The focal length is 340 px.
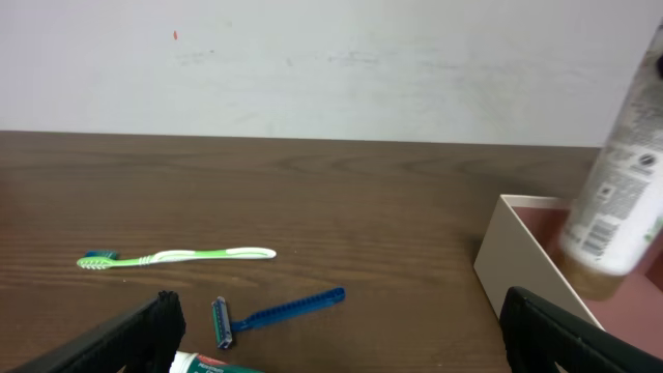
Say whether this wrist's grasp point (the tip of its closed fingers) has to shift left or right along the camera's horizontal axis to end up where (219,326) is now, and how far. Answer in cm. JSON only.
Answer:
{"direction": "left", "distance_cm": 9.3}

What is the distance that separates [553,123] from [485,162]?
18.4 cm

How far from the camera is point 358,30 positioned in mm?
531

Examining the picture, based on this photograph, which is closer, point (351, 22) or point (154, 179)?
point (154, 179)

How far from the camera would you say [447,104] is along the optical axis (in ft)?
1.980

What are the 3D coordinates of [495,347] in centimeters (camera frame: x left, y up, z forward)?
(-13.4, -13.4, 27.8)

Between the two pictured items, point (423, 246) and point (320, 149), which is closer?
point (423, 246)

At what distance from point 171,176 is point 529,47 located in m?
0.608

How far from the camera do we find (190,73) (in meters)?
0.549

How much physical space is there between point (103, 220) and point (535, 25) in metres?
0.684

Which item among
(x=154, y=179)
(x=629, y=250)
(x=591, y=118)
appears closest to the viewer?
(x=629, y=250)

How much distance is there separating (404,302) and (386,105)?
381mm

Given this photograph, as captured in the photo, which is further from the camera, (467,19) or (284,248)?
(467,19)

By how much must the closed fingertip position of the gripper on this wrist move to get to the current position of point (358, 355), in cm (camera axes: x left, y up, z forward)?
(-2.0, -9.9, 16.9)

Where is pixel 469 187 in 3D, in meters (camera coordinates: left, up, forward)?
(-0.204, 0.000, 0.507)

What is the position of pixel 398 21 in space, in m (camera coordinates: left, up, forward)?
(-0.101, 0.261, 0.527)

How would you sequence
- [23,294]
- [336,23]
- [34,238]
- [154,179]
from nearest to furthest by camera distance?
1. [23,294]
2. [34,238]
3. [154,179]
4. [336,23]

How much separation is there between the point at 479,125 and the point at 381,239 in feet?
1.210

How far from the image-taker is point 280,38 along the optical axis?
53.1cm

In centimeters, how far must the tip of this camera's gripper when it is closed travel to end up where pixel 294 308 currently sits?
21.2

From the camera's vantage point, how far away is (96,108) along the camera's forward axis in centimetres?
56.9

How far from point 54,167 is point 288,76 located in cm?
37.2

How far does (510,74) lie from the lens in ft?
1.909

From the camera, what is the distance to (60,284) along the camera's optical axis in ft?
1.003

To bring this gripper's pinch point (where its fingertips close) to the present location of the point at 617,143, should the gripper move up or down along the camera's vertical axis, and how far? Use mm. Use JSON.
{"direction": "up", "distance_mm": 64}

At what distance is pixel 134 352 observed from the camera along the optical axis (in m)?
0.068

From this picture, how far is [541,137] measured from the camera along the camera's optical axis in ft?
2.139
